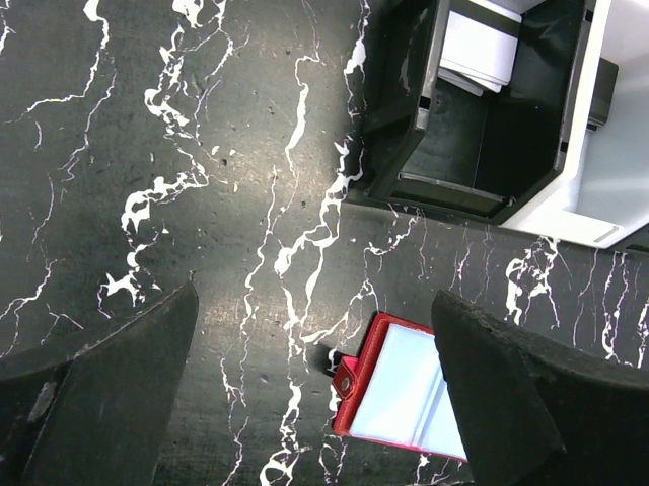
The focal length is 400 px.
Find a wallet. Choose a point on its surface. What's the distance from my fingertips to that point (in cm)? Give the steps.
Where the fingertips would meet: at (312, 296), depth ≈ 14.9 cm
Wallet: at (392, 392), depth ≈ 32.2 cm
Forward = object depth − fingertip depth = 32.2 − 14.9 = 17.3 cm
Right of the fingertips ≈ 6.3 cm
Down from the fingertips ≈ 10.0 cm
Total distance = √(forward² + right² + down²) = √(17.3² + 6.3² + 10.0²) = 21.0 cm
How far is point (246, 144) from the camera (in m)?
0.280
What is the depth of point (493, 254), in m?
0.354
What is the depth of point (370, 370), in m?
0.317
